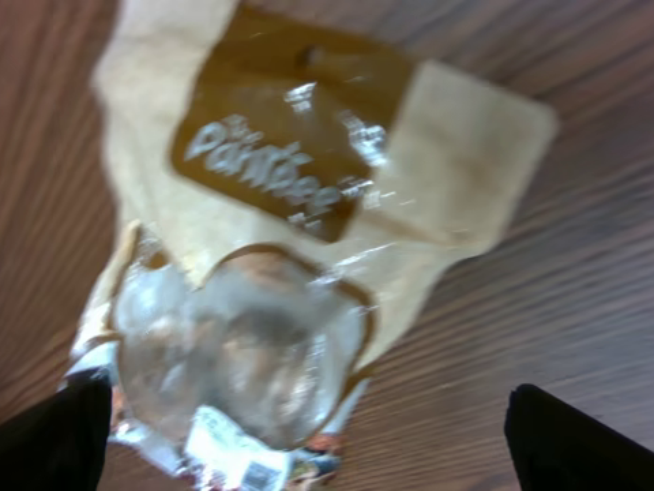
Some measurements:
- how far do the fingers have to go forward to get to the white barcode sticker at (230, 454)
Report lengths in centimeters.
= 7.1
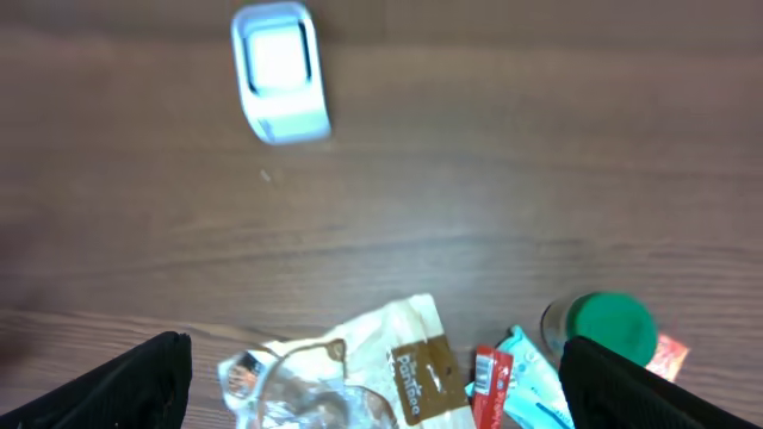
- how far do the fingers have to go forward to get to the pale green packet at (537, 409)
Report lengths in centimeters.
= 17.2
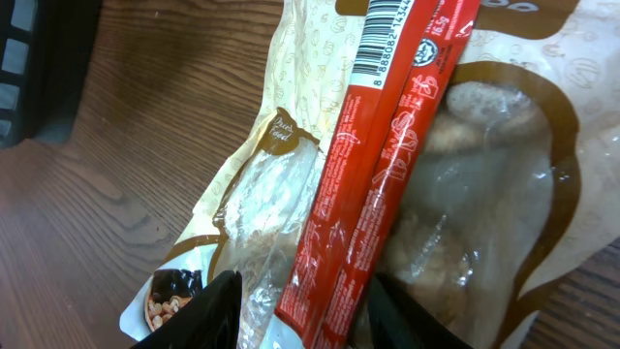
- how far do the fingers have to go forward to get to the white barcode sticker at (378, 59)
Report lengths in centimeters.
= 2.7
